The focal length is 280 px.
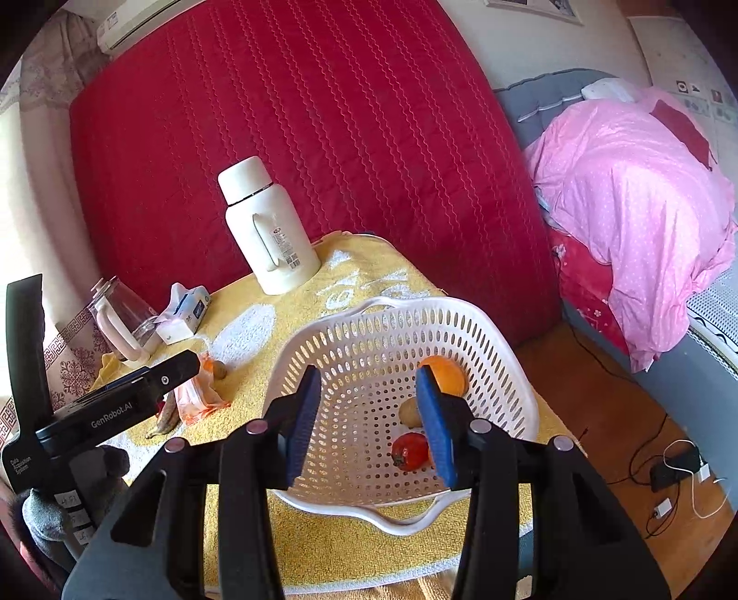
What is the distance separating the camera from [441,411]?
89 mm

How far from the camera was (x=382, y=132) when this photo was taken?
0.818 meters

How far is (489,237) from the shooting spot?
92.0cm

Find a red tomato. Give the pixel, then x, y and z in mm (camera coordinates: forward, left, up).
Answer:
(409, 451), at (174, -30, -102)

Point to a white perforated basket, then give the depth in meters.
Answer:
[392, 323], 0.245 meters

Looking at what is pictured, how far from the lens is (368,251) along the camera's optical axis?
526mm

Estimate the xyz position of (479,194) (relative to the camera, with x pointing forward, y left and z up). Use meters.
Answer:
(0.880, -0.396, 0.378)

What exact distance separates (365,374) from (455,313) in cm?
9.9

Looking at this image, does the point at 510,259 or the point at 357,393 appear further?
the point at 510,259

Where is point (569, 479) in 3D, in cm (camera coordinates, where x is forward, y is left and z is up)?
(5.0, -5.5, -4.7)

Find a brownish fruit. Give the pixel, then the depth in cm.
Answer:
(409, 412), 20.8 cm

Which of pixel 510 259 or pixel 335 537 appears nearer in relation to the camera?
pixel 335 537

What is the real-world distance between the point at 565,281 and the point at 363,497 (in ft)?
3.730

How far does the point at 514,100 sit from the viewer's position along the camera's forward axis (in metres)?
0.951

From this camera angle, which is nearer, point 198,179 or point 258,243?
point 258,243

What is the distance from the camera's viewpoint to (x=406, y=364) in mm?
252

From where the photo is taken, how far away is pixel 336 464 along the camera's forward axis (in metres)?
0.198

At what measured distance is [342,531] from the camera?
0.507ft

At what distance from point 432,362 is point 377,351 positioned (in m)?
0.053

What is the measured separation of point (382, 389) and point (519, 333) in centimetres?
100.4
